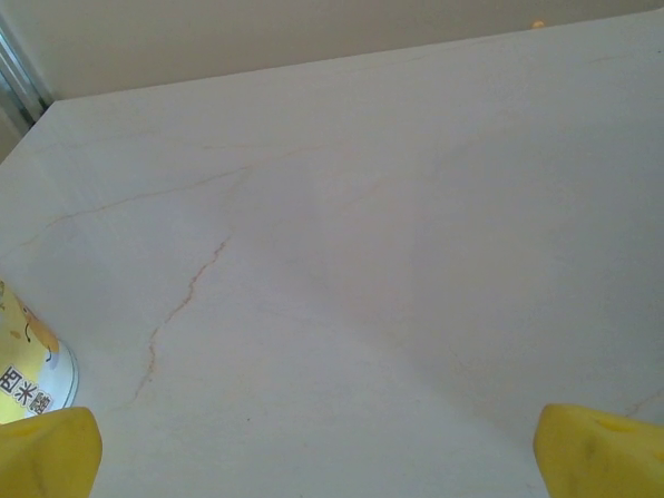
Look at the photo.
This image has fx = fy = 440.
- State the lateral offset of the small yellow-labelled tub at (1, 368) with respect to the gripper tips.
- Left by 11.1 centimeters
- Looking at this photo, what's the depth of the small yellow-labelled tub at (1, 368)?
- 15.5 centimeters
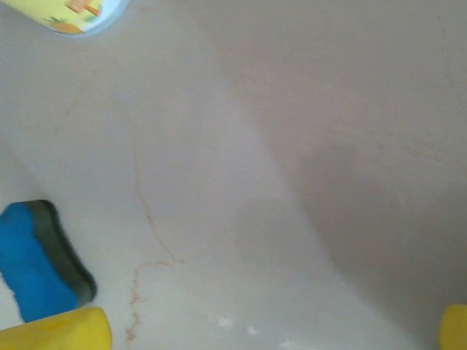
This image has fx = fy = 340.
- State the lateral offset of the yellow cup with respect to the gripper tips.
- Left by 9.7 centimeters
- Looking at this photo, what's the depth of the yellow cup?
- 16.8 centimeters
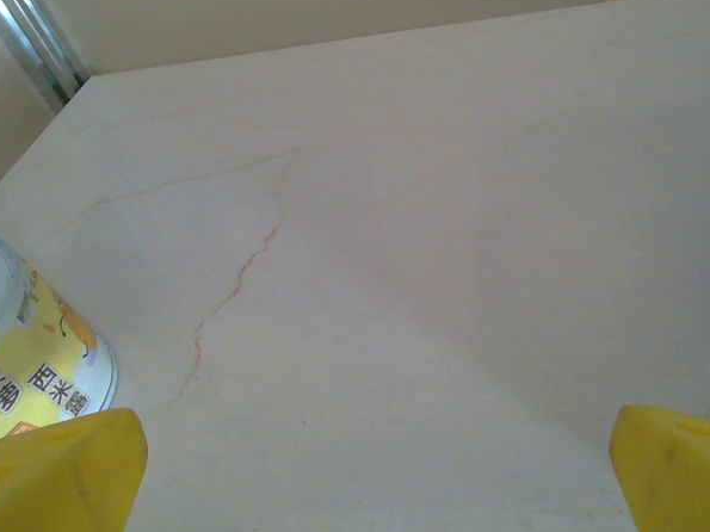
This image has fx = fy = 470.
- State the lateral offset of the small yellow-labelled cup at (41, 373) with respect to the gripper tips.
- Left by 11.2 centimeters
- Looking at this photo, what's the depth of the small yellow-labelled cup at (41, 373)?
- 15.6 centimeters
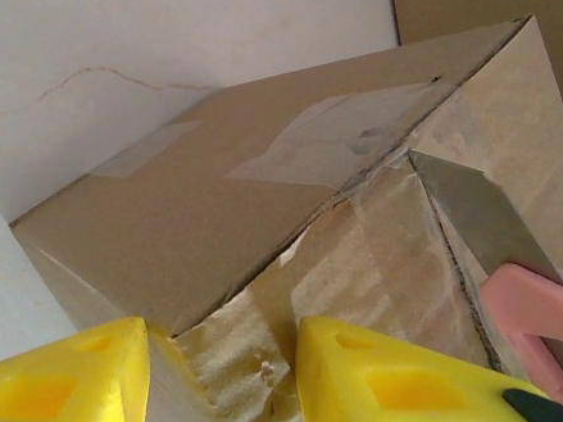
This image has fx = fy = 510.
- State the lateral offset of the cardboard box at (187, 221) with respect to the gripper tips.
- Left by 0.8 centimeters
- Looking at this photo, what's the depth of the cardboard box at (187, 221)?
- 12.6 centimeters
